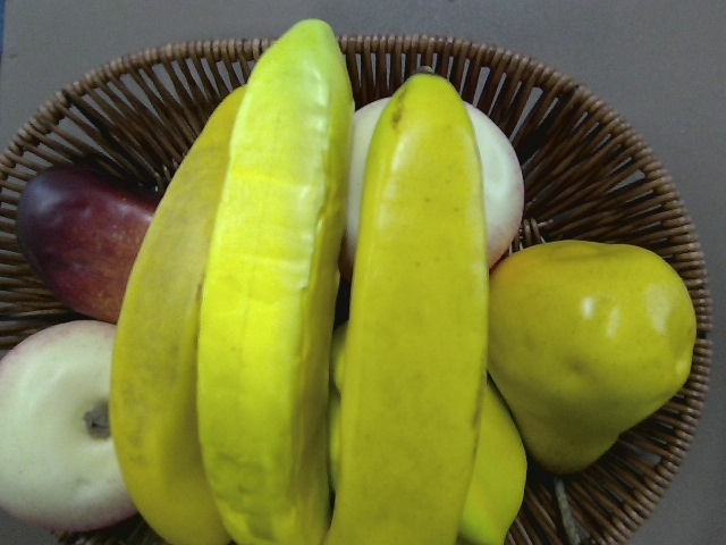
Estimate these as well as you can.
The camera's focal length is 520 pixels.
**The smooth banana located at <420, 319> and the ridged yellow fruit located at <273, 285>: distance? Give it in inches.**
1.6

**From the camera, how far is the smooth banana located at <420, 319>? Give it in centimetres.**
13.4

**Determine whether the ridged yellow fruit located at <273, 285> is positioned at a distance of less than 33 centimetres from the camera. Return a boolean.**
True

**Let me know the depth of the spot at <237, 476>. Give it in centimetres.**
14.9

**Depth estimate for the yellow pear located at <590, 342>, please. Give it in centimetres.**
16.0

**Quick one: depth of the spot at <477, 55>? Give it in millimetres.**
203

